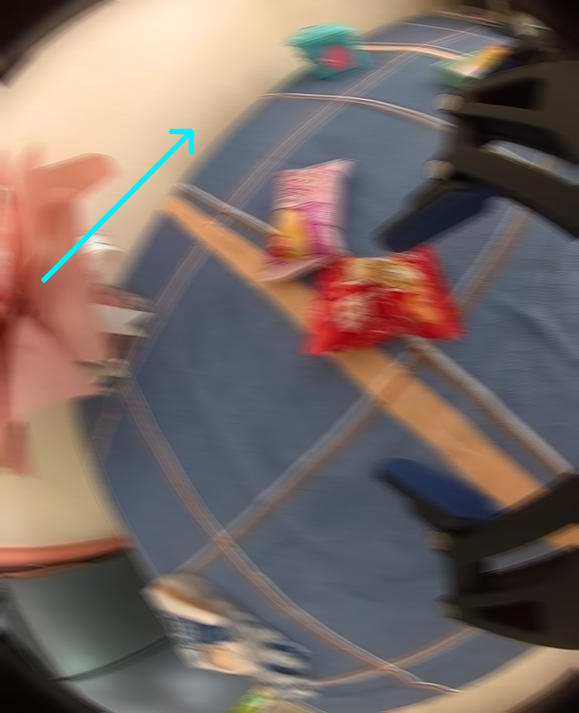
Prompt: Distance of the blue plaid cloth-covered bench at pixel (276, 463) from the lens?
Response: Approx. 18.7 centimeters

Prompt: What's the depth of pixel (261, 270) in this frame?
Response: Approx. 21.4 centimeters

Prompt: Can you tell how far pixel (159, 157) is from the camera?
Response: Approx. 27.7 centimeters

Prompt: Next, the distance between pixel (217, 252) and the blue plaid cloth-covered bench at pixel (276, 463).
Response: Approx. 19.7 centimeters

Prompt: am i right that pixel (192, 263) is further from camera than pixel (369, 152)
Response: Yes

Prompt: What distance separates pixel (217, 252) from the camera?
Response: Approx. 24.2 centimeters

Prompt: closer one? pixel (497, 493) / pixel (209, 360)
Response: Pixel (497, 493)

